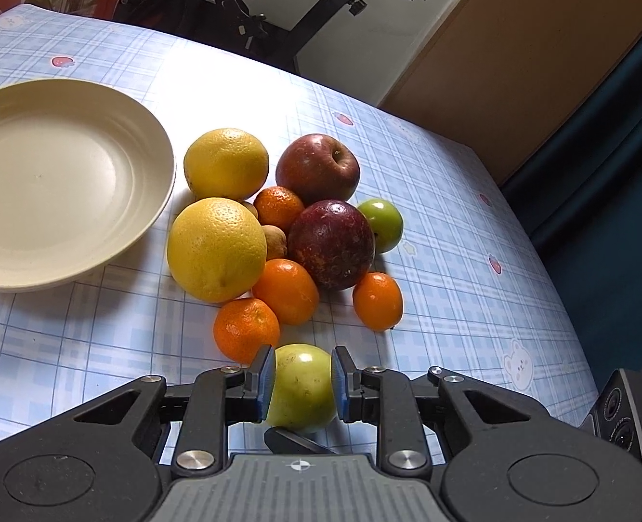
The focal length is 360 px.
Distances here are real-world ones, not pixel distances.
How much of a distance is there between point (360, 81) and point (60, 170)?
1.231m

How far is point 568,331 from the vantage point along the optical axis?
446 mm

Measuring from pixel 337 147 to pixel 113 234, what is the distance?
17.6 cm

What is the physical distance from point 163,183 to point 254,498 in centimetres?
20.2

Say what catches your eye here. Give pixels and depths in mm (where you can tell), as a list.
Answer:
- empty cream plate (38, 178): 179 mm
- blue checked cloth (477, 298): 357 mm
- dark curtain (635, 193)
- small green apple (383, 224): 279 mm

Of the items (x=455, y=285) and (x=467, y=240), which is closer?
(x=455, y=285)

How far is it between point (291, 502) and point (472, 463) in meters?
0.034

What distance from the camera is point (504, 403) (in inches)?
3.03

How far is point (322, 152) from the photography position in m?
0.258

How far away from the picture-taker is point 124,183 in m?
0.213

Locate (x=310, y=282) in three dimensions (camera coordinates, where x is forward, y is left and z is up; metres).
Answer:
(0.213, 0.006, -0.013)

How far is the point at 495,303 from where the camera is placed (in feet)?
1.221

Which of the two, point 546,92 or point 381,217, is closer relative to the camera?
point 381,217

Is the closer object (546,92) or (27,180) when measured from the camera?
(27,180)

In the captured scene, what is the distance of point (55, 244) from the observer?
166 millimetres

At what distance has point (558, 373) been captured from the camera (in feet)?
1.211

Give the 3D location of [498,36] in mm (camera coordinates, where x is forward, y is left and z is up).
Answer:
(512, -336, 416)

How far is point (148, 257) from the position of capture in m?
0.200
